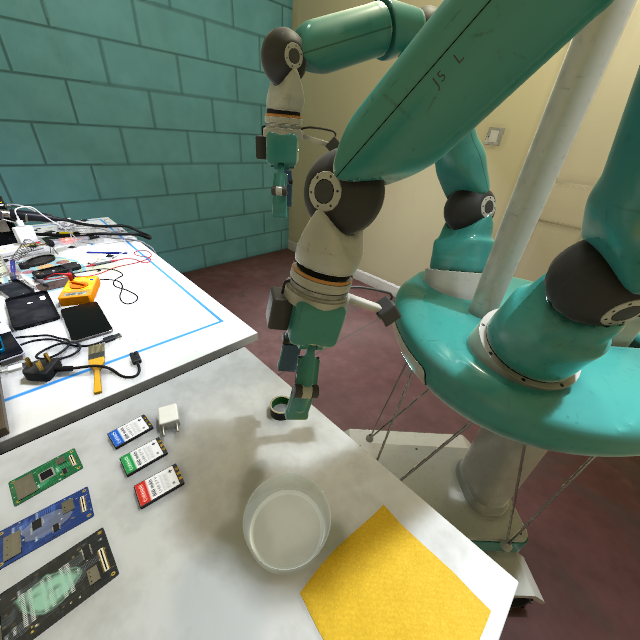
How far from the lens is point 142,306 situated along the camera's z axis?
757 millimetres

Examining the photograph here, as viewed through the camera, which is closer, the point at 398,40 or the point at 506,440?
the point at 398,40

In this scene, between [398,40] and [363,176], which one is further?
[398,40]

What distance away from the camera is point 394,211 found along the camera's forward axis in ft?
7.620

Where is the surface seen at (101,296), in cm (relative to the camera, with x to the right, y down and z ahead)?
(-56.7, -6.1, 78.3)

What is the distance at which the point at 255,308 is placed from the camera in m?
2.241

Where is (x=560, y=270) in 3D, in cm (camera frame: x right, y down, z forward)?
(29.2, -6.0, 36.6)

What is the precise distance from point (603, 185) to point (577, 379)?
313 millimetres

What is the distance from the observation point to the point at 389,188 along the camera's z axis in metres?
2.289

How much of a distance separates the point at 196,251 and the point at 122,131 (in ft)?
3.133

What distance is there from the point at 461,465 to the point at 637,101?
3.369 ft

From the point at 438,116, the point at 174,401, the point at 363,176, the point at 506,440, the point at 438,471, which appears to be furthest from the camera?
the point at 438,471

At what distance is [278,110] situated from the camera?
48.8cm

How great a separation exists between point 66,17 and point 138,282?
6.137 feet

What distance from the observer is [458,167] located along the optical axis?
0.629m

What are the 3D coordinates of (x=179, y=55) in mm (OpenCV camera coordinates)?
(-933, -1756, 2003)

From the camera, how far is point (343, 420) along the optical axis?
1431 mm

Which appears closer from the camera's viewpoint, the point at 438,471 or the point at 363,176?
the point at 363,176

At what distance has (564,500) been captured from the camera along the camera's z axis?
46.52 inches

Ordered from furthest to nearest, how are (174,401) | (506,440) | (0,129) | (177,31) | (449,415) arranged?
1. (177,31)
2. (0,129)
3. (449,415)
4. (506,440)
5. (174,401)

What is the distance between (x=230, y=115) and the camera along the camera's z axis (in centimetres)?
238.2

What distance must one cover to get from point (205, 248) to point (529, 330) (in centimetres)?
272.3

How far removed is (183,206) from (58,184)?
768 mm
